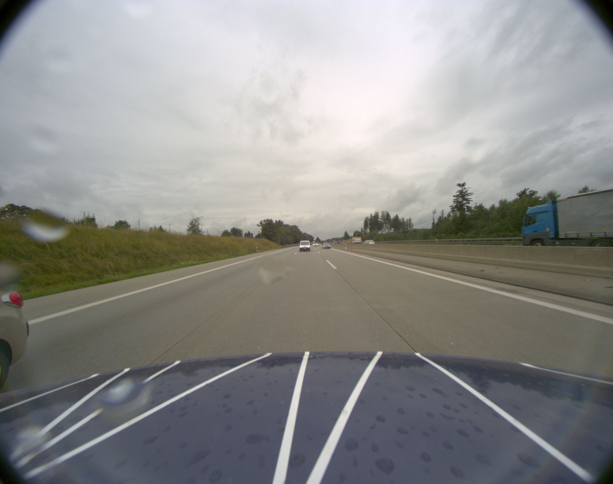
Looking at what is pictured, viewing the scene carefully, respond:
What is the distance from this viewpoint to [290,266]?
49.3 ft

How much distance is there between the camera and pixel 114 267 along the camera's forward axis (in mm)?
13976

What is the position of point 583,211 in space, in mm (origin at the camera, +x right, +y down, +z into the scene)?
(17971, -2169, 14009)

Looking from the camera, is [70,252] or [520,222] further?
[520,222]

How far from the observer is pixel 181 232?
3056cm

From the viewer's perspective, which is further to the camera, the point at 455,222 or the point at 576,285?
the point at 455,222

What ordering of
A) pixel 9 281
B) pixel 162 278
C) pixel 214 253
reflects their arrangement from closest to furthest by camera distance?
pixel 9 281 → pixel 162 278 → pixel 214 253

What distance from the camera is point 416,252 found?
17.3 meters

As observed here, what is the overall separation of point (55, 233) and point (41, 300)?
55.9ft

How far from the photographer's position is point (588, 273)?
6604 millimetres

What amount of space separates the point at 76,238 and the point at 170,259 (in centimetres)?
674

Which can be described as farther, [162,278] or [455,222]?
[455,222]

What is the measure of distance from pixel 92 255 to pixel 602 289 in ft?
77.5

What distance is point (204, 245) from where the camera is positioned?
30.2m

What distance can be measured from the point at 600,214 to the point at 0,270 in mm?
24212

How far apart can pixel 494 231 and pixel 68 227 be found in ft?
244

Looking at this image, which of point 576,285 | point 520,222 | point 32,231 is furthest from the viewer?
point 520,222

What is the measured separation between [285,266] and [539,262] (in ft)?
40.8

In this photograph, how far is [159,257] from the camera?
63.4ft

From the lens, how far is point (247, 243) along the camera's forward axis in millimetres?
51435

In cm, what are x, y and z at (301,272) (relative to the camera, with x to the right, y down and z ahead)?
(-34, 155, 1203)

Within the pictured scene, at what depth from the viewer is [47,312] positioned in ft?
9.15

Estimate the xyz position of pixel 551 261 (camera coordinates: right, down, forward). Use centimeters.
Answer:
(868, 59, 765)
